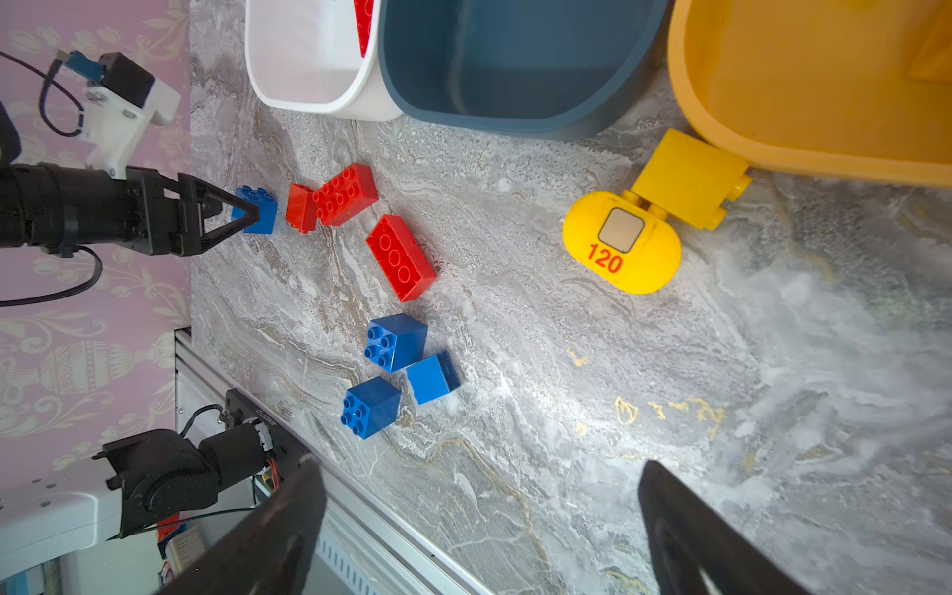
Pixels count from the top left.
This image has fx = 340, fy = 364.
distance from fingertips to the yellow tub at (795, 89) (inches):
8.6
distance from fingertips to the square yellow brick at (692, 174) (inches):
6.3
